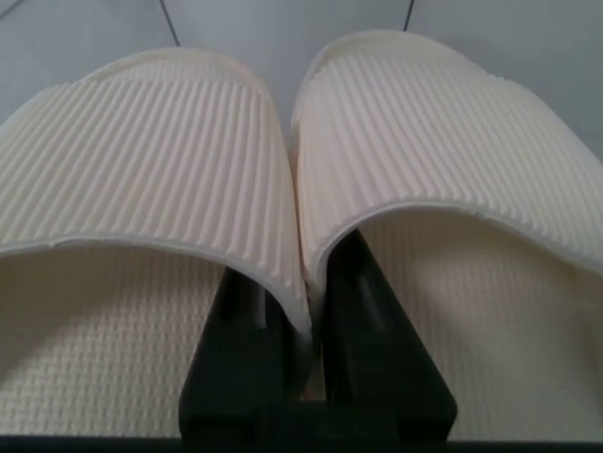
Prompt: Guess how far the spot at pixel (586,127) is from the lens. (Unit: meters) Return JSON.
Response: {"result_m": 0.349}

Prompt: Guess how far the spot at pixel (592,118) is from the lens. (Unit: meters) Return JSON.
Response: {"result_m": 0.349}

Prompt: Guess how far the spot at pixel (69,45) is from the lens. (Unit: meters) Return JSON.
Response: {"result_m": 0.906}

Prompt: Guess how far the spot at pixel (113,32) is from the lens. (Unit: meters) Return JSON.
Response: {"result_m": 0.914}

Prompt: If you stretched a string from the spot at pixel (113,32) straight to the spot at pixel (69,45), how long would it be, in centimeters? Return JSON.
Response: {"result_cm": 10.9}

